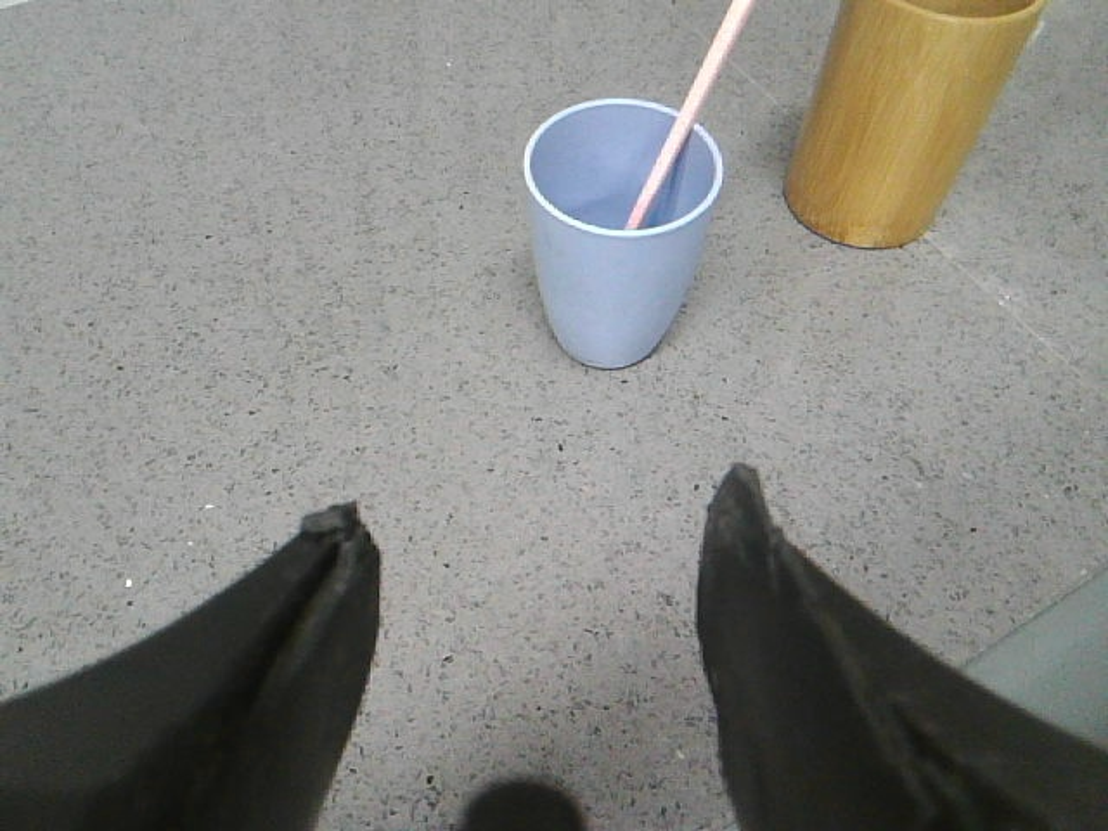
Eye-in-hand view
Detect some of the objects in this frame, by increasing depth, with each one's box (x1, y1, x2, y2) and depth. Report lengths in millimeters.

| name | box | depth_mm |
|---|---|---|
| pink straw | [625, 0, 755, 230] | 339 |
| light blue cup | [525, 99, 724, 369] | 343 |
| brown cup | [784, 0, 1046, 248] | 373 |

